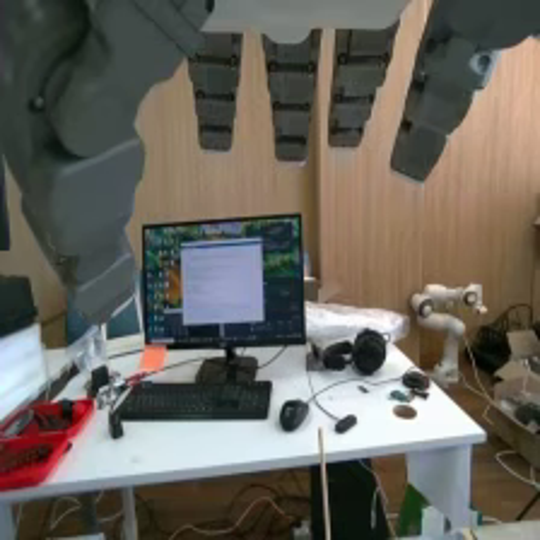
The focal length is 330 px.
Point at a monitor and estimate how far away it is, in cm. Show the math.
Pixel: (227, 285)
Endpoints: (146, 302), (303, 295)
Span in the image = √((303 − 146)² + (302 − 295)²) = 157 px
Actual span ≈ 54.1 cm
Depth = focal length × actual span ÷ span in the image = 330 × 54.1 ÷ 157 = 113.7 cm
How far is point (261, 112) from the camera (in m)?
2.574
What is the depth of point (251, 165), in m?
2.603
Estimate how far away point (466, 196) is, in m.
2.680
